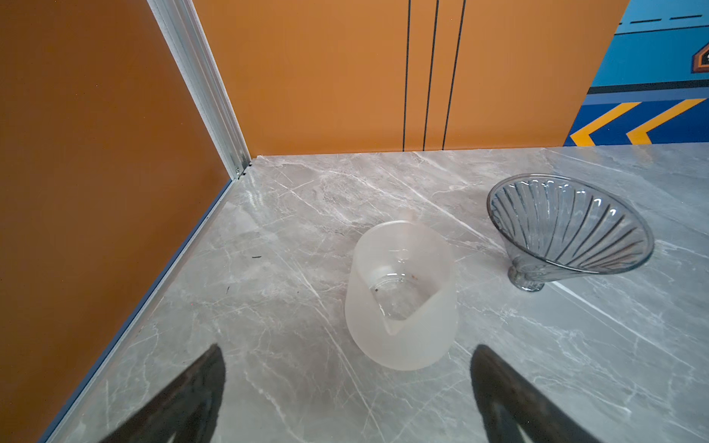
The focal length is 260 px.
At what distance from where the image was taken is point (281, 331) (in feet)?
0.836

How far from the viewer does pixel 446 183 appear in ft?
1.282

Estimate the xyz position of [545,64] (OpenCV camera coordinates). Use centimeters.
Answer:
(28.6, -22.0, 38.3)

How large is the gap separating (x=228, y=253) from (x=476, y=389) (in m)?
0.317

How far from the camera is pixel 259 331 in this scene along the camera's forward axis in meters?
0.257

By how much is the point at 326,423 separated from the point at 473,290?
17.8 centimetres

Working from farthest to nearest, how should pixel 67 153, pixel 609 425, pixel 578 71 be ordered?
pixel 578 71 → pixel 67 153 → pixel 609 425

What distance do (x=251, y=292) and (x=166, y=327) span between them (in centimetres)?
9.0

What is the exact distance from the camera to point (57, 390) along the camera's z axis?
22.8cm

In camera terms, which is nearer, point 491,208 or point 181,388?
point 181,388

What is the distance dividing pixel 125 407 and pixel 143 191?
0.226 meters

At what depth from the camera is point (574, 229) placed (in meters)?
0.241

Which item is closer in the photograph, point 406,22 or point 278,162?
point 406,22

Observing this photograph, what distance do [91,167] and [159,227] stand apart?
0.099 metres

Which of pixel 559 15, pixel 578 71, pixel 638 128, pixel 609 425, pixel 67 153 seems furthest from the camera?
pixel 638 128

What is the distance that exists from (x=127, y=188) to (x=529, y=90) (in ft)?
1.916

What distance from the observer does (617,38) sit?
0.357 metres

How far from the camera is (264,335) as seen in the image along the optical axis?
254 millimetres

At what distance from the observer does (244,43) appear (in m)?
0.401

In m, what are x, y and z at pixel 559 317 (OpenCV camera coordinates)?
(0.187, 0.082, 0.242)

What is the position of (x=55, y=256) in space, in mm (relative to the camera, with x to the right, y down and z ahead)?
(-275, 30, 227)

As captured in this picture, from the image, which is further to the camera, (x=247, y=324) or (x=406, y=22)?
(x=406, y=22)

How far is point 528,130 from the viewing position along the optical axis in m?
0.446
